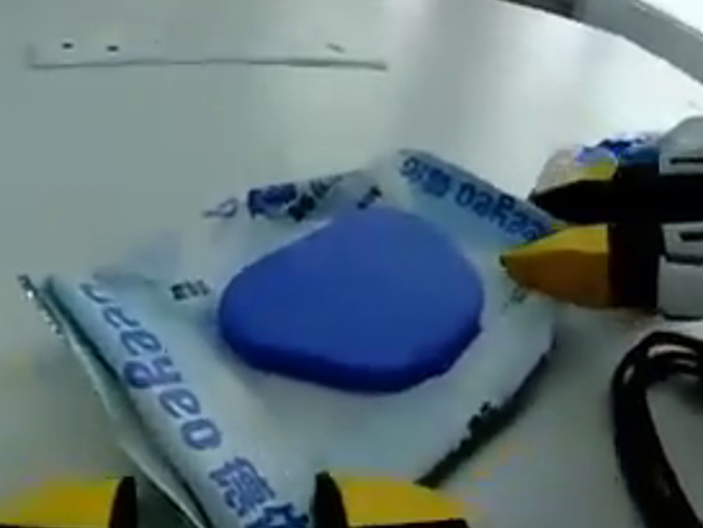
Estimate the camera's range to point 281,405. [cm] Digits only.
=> 15.1
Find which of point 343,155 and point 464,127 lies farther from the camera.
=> point 464,127
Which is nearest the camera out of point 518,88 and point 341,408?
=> point 341,408
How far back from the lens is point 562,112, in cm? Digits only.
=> 53.0
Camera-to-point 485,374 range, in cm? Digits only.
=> 17.3
